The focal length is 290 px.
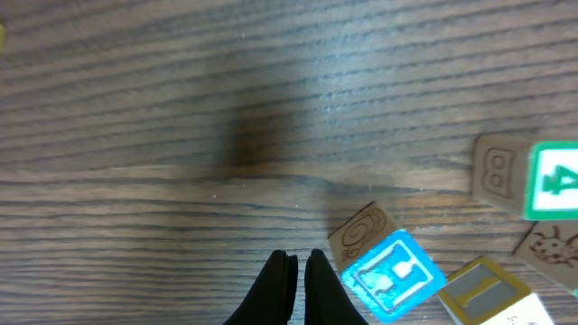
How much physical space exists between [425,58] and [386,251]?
0.272ft

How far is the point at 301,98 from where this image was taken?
0.127 meters

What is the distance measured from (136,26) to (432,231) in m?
0.159

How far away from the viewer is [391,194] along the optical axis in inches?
5.33

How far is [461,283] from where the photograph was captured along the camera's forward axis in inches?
5.32

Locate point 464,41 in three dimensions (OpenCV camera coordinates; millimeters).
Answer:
(75, -52, 125)

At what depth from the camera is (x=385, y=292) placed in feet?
0.355

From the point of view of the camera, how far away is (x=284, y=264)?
80 mm

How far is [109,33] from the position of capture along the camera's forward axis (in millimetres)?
120

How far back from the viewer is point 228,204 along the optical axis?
134 mm

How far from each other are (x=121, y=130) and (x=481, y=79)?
159mm

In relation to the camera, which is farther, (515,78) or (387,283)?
(515,78)

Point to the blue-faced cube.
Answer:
[393,274]

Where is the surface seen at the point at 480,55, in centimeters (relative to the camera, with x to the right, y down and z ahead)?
(8.2, -4.7, 12.6)

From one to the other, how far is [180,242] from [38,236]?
0.065 meters

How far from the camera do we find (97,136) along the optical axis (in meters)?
0.127

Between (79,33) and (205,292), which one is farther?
(205,292)
